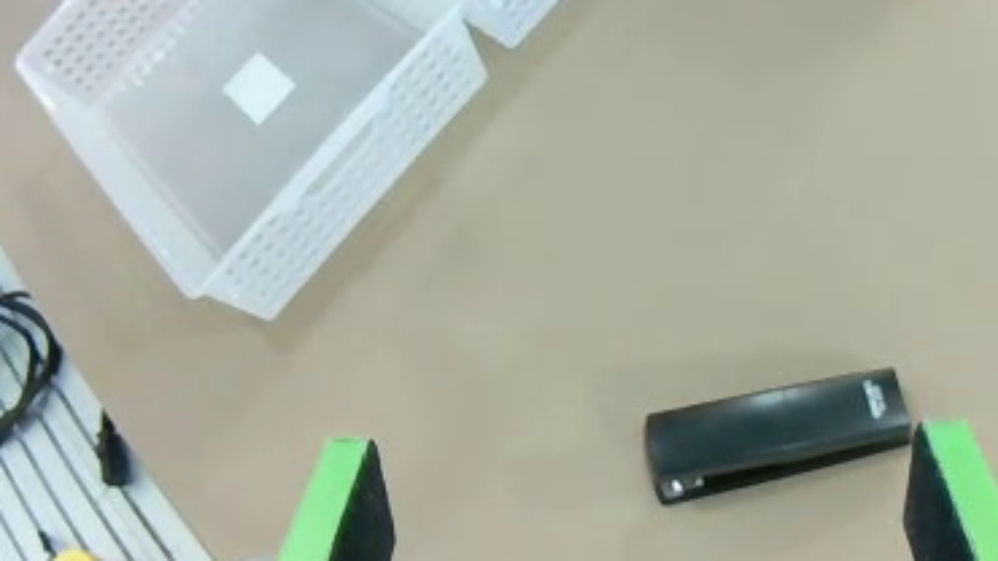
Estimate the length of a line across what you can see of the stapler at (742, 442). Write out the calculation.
Actual size: about 11.3 cm
Edge pixels: (645, 462), (905, 410)
Apparent size = sqrt((905 - 645)^2 + (462 - 410)^2) = 265 px
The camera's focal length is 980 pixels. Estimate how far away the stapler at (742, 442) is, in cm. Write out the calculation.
Distance from the camera = focal length * actual size / apparent size = 980 * 11.3 / 265 = 41.8 cm
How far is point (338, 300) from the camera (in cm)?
52.9
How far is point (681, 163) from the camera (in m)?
0.517
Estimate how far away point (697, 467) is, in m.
0.400
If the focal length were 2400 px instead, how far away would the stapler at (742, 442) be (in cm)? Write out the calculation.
Distance from the camera = focal length * actual size / apparent size = 2400 * 11.3 / 265 = 102.3 cm
